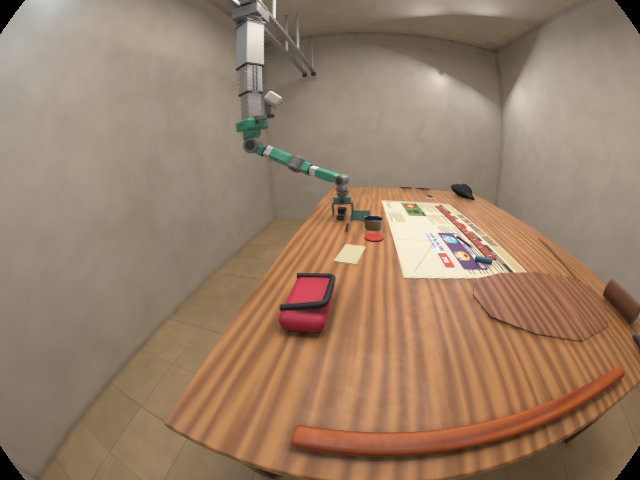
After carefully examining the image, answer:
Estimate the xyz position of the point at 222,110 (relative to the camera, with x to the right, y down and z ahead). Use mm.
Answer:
(-1134, -1507, 2207)

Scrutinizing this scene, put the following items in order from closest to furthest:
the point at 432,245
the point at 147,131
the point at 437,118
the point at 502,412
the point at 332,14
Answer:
1. the point at 502,412
2. the point at 432,245
3. the point at 147,131
4. the point at 332,14
5. the point at 437,118

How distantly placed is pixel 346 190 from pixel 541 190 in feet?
9.04

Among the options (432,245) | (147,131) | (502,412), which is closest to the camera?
(502,412)

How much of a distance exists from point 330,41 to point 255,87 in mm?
2555

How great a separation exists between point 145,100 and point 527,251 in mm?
2750

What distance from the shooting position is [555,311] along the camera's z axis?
0.47m

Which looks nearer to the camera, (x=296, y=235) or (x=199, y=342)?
(x=296, y=235)

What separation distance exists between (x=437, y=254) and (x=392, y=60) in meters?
3.33

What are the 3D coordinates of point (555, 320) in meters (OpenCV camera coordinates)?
(0.780, 0.267, 0.435)

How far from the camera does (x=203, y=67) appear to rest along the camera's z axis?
169.9 centimetres

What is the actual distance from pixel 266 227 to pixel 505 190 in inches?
158.39

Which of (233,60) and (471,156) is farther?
(471,156)

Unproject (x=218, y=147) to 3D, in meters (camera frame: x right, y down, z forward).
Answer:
(-1.141, -1.040, 2.261)

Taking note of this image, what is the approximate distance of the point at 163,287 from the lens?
158.8 centimetres

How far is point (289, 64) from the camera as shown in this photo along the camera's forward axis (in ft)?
9.58

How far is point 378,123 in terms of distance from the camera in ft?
10.17

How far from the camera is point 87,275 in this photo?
88.3cm

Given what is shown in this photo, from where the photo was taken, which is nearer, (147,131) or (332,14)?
(147,131)

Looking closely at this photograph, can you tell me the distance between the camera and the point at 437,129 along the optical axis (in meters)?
2.94

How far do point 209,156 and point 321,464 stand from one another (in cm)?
254.5

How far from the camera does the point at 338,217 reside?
1.42 meters

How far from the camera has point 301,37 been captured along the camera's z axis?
2.69 m
